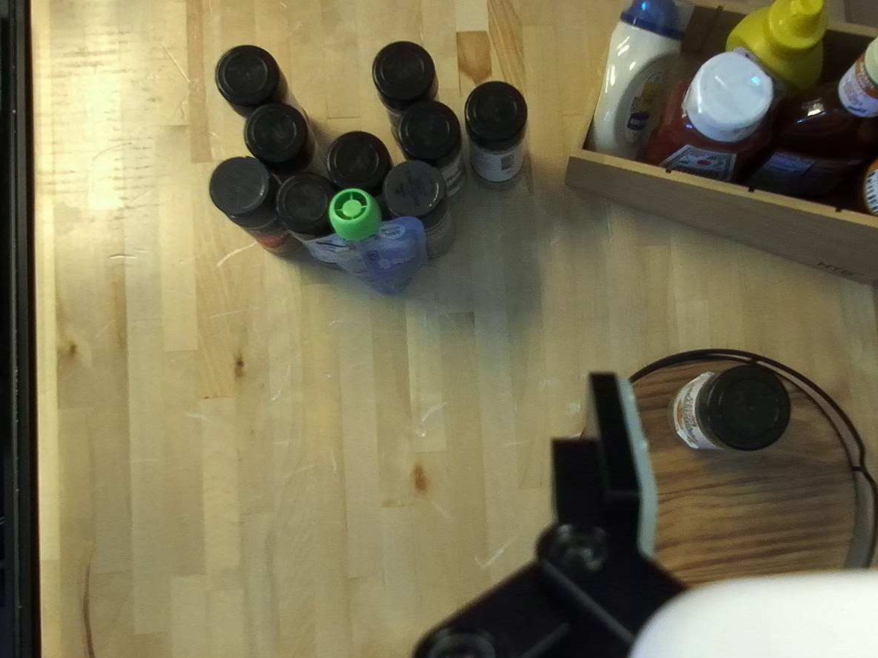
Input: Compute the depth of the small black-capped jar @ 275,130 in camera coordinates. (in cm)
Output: 55 cm
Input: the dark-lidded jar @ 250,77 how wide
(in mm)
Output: 44 mm
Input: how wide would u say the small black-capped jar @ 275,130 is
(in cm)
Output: 5 cm
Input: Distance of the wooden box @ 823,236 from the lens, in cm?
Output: 59 cm
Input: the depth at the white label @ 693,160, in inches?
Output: 23 in
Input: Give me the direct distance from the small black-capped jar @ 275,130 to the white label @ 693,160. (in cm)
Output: 30 cm
